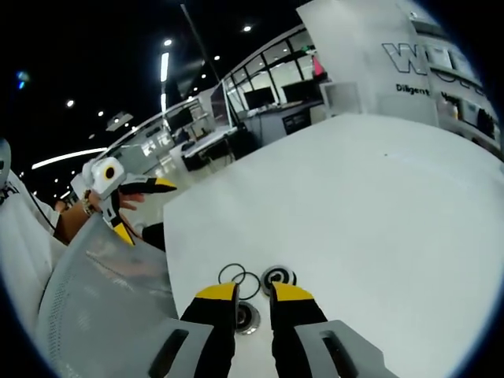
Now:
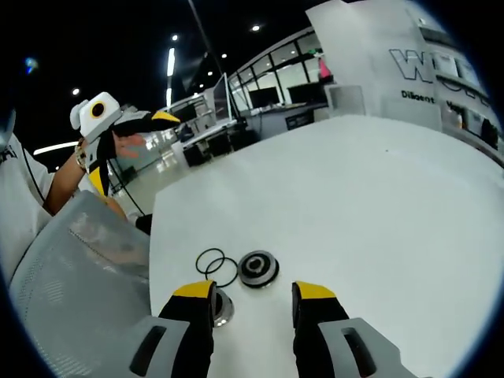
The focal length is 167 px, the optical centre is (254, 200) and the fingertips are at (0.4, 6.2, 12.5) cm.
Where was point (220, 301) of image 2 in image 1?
[249, 312]
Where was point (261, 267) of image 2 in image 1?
[281, 280]
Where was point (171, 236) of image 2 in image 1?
[188, 252]
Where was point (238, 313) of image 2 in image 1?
[264, 322]
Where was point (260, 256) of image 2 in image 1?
[280, 270]
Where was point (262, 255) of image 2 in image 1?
[282, 270]
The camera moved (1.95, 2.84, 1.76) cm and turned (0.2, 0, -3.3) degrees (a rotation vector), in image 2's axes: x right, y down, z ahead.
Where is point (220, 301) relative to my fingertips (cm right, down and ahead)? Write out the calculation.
Match in image 1: (249, 312)
Lens distortion: too large to triangulate
Depth by eye: about 13.6 cm
Right of the camera: about -3.2 cm
Down from the camera: about 9.5 cm
Offset = (right, down, depth) - fingertips = (-3.2, 9.5, 13.6) - (0.4, 6.2, 12.5) = (-3.6, 3.3, 1.1) cm
Between the fingers? no
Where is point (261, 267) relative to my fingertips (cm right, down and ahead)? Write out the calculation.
Match in image 1: (281, 280)
Lens distortion: too large to triangulate
Depth by eye: about 15.7 cm
Right of the camera: about 0.7 cm
Down from the camera: about 6.6 cm
Offset = (right, down, depth) - fingertips = (0.7, 6.6, 15.7) - (0.4, 6.2, 12.5) = (0.3, 0.4, 3.2) cm
Between the fingers? no
